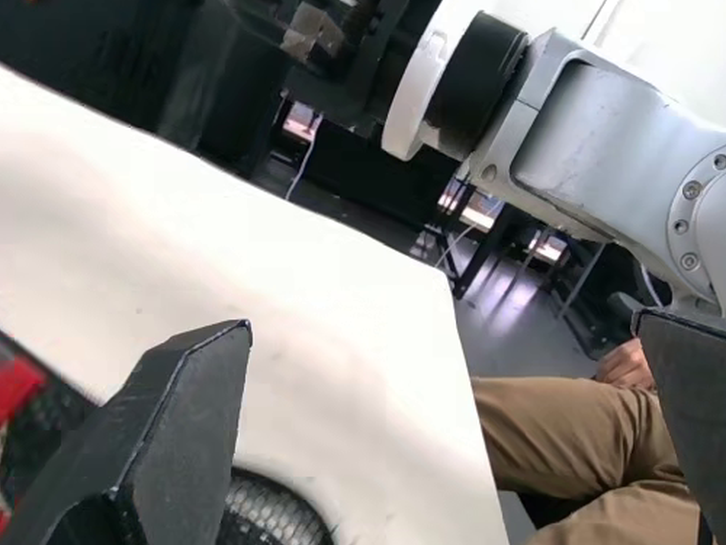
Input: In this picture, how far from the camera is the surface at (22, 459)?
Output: 17.3 centimetres
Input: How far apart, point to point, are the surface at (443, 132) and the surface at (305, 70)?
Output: 4.6 centimetres
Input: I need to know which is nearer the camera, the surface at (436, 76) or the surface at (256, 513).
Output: the surface at (436, 76)
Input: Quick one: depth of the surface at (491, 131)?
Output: 17.0 centimetres
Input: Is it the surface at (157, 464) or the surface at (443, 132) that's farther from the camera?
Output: the surface at (443, 132)
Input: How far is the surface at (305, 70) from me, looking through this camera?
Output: 17.4 centimetres
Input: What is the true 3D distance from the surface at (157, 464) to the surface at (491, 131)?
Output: 13.8 centimetres
